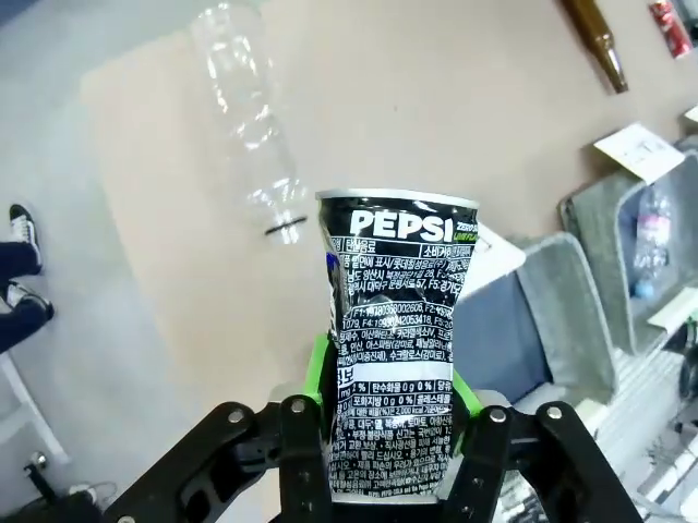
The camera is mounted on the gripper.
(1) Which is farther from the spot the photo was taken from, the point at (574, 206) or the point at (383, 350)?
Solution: point at (574, 206)
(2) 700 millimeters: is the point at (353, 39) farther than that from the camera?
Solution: nope
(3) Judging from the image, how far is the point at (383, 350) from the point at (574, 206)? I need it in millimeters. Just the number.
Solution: 390
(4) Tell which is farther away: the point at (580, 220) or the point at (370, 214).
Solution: point at (580, 220)
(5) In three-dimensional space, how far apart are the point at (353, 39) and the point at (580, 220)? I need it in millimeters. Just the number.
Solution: 314
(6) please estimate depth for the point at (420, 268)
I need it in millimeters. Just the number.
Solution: 116
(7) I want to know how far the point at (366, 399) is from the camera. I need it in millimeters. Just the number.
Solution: 114
